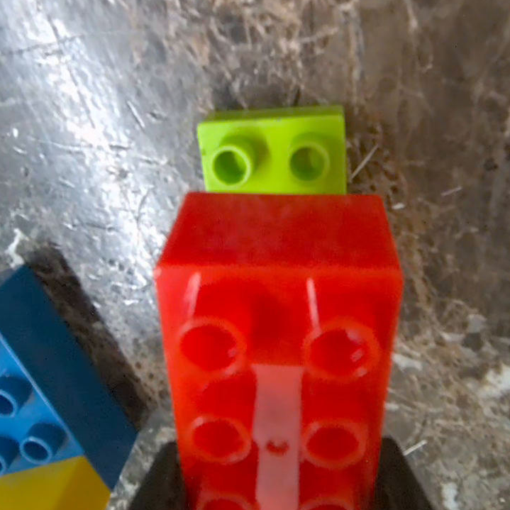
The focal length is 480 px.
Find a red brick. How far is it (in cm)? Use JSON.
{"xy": [274, 287], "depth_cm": 6.3}
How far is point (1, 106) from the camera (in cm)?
11.7
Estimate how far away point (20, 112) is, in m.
0.117
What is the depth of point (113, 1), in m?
0.105
